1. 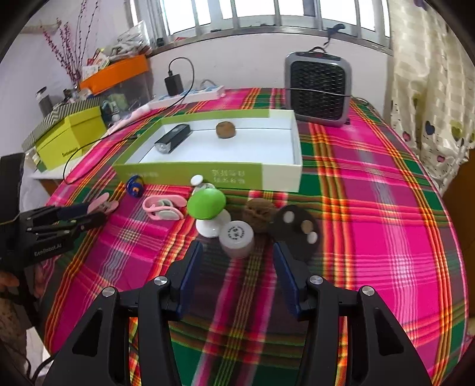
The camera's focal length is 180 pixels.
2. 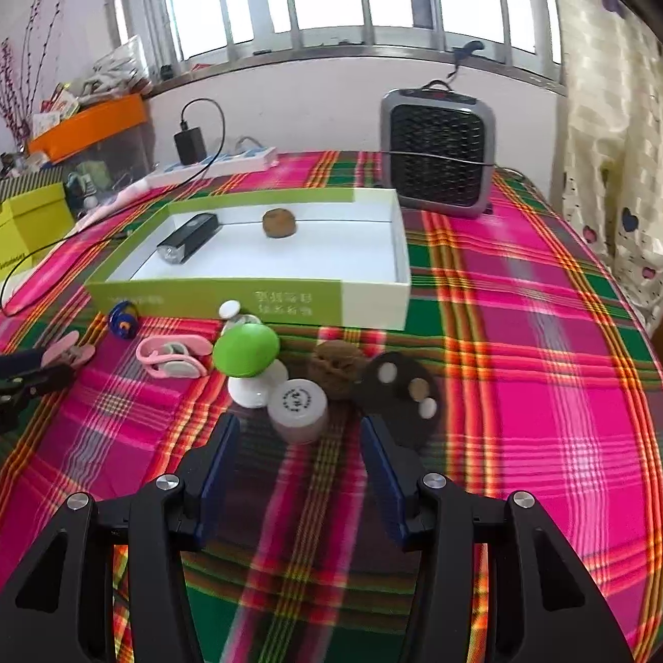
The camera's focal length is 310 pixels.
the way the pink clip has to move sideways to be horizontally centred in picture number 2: right.
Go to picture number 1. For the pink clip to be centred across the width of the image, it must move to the right.
